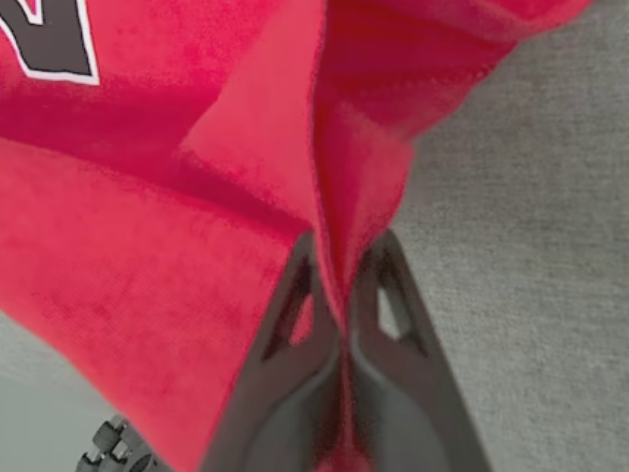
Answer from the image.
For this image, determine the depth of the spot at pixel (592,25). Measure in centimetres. 12.0 cm
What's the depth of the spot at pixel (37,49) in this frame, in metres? 0.204 m
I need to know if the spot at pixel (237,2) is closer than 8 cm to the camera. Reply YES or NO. NO
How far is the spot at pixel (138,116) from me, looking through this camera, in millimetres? 188 mm
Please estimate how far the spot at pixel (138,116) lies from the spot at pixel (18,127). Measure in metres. 0.053 m
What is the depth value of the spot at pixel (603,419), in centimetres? 14.3 cm
